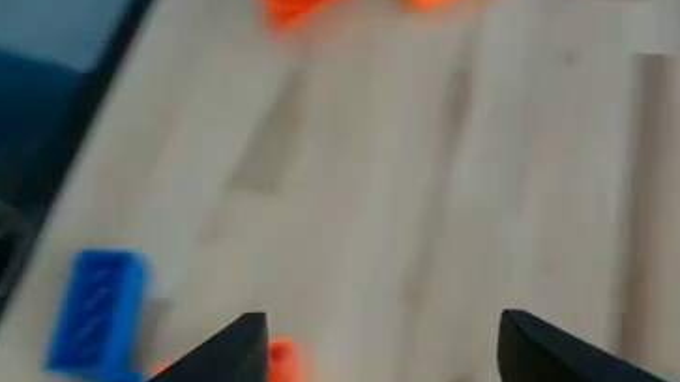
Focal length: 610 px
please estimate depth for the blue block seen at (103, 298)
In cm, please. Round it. approx. 31 centimetres
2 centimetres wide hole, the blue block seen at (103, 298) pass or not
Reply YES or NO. NO
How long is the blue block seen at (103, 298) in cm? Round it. approx. 6 centimetres
